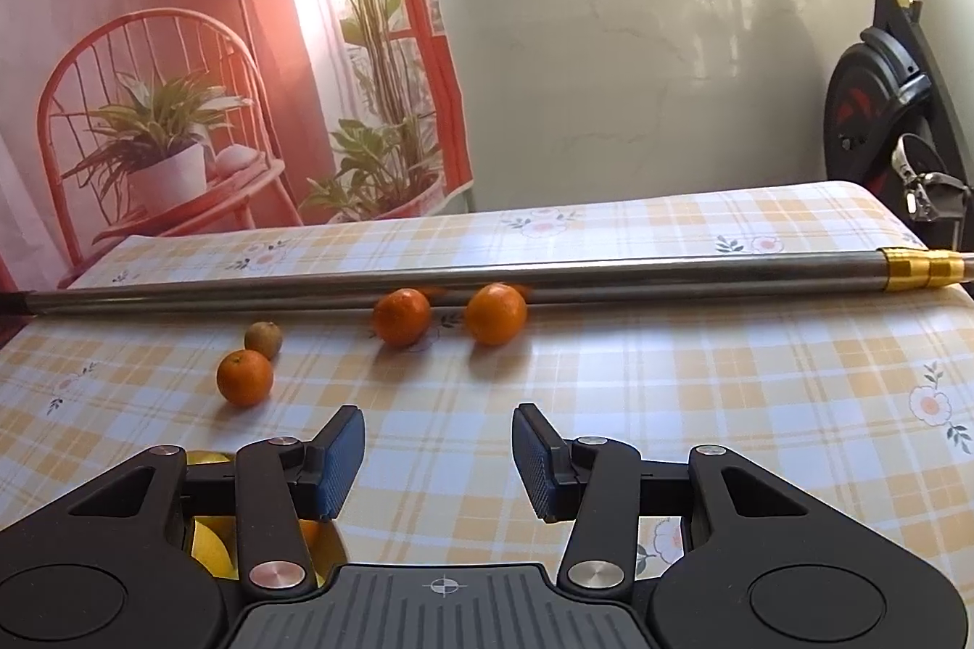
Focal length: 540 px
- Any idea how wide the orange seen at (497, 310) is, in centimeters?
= 3.9
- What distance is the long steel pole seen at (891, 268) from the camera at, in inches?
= 10.5
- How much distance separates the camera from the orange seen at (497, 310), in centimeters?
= 32.5
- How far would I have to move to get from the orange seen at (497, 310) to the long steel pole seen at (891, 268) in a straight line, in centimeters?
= 27.4
